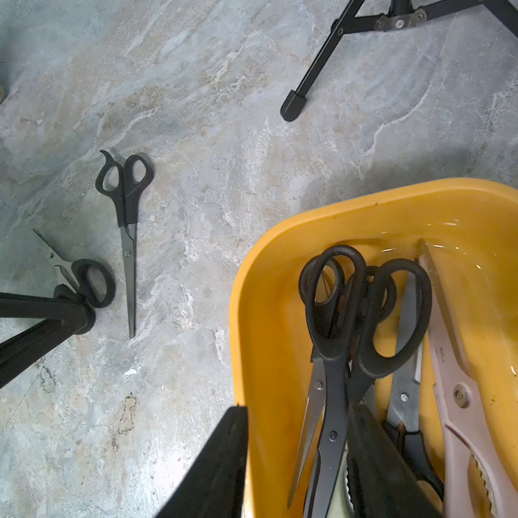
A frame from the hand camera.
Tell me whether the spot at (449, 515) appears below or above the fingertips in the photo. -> Below
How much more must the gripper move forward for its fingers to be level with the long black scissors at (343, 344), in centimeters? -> 6.3 cm
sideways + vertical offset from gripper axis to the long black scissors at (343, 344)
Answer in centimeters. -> Right: 2.8 cm / down: 2.7 cm
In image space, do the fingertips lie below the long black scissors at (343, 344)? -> Yes
